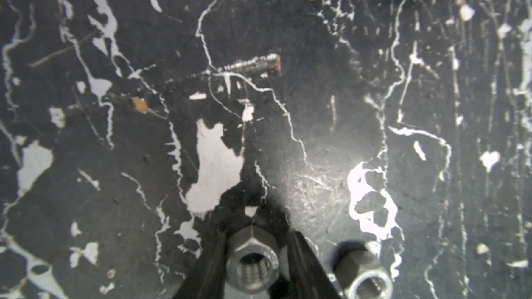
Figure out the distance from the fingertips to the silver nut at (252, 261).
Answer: About 0.3 inches straight-line.
